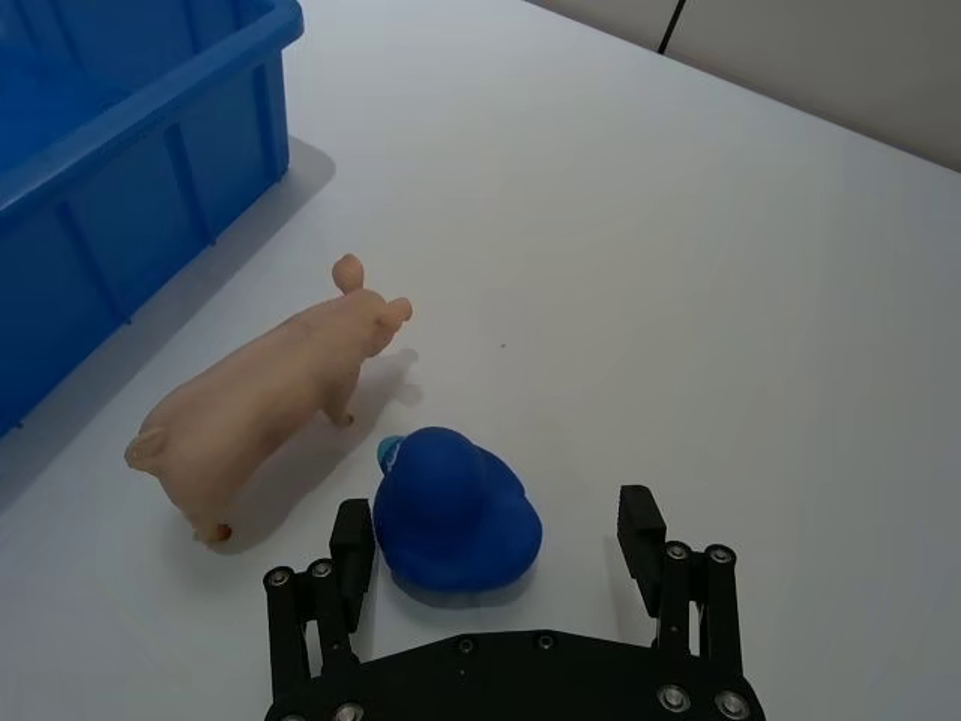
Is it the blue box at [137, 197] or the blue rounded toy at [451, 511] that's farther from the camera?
The blue box
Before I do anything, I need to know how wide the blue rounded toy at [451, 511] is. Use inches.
1.9 inches
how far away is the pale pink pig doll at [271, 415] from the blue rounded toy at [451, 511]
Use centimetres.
5.5 centimetres
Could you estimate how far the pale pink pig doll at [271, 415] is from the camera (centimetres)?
15.9 centimetres
